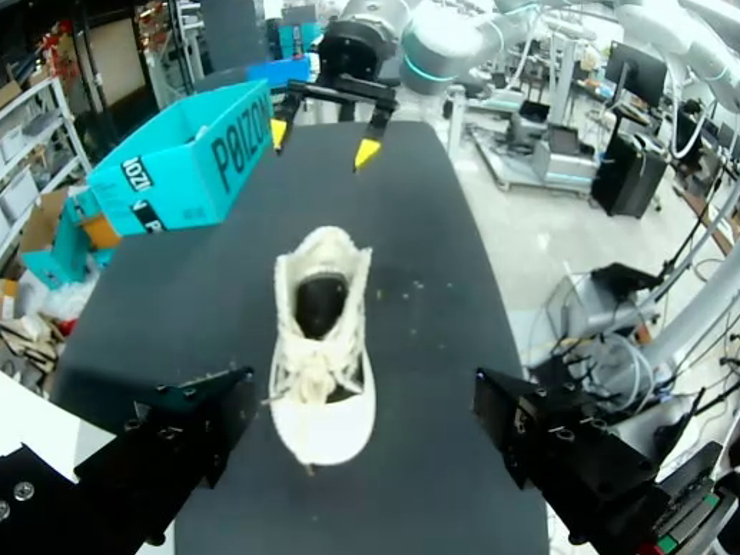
The actual distance between the point at 474,188 and the point at 345,362 is close to 178.7cm.
The point at 503,223 is at a depth of 155.0cm.
Between the point at 437,219 and the point at 554,143, the one more in the foreground is the point at 437,219.
The depth of the point at 265,107 is 62.1cm.
In camera coordinates, the point at 474,188 has a depth of 176.9cm.
The nearer to the camera, of the point at 294,86 and the point at 345,362, is the point at 345,362.
